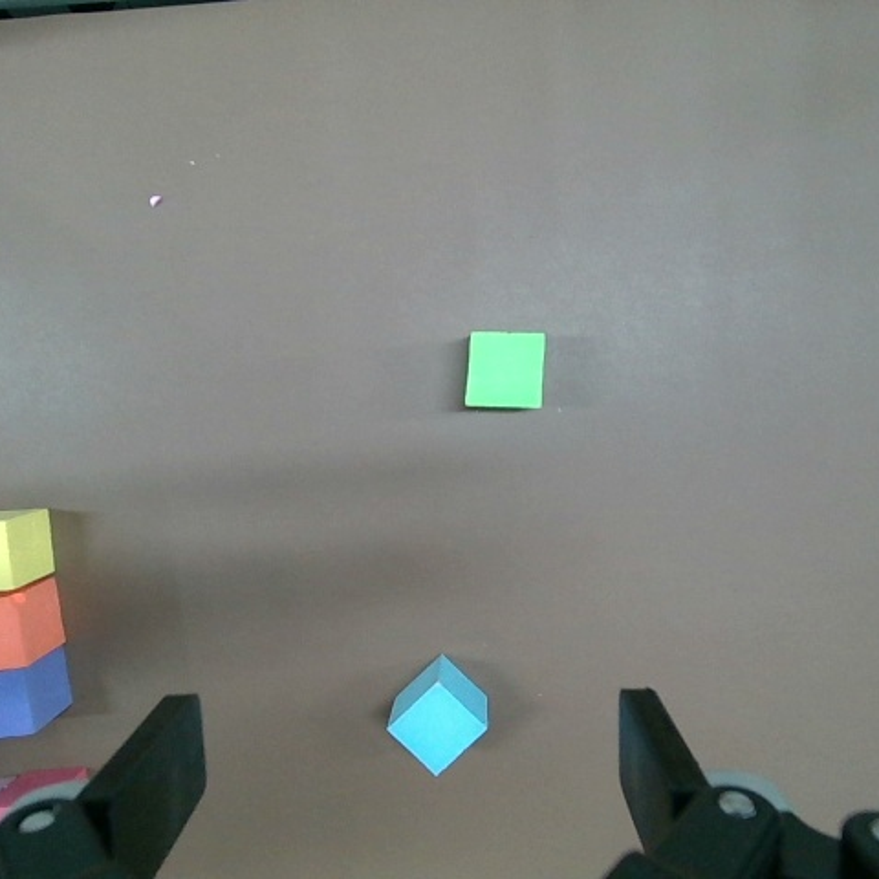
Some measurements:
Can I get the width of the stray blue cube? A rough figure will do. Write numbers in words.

eight centimetres

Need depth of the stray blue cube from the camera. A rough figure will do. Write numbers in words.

fifty-eight centimetres

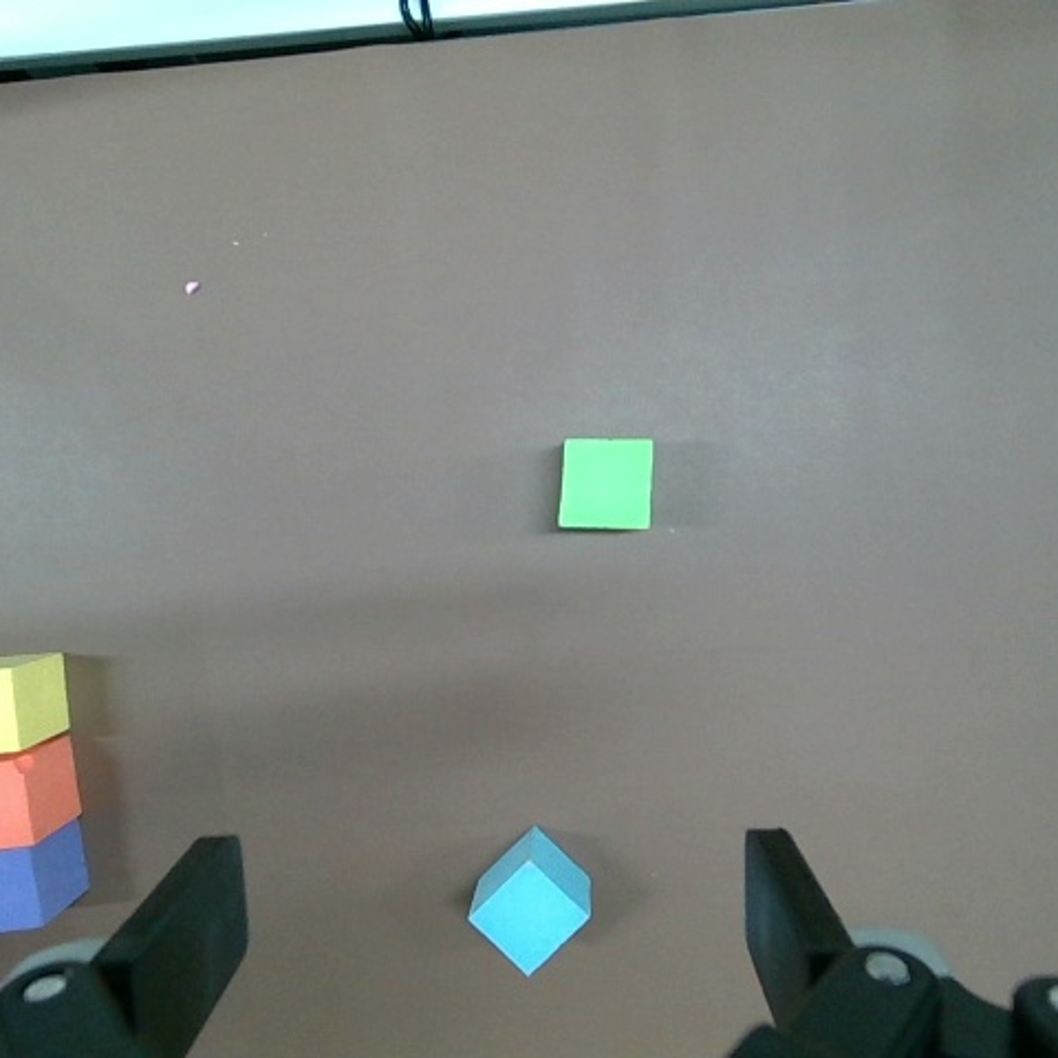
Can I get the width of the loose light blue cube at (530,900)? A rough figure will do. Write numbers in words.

eight centimetres

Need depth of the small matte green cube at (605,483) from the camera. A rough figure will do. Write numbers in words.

fifty-six centimetres

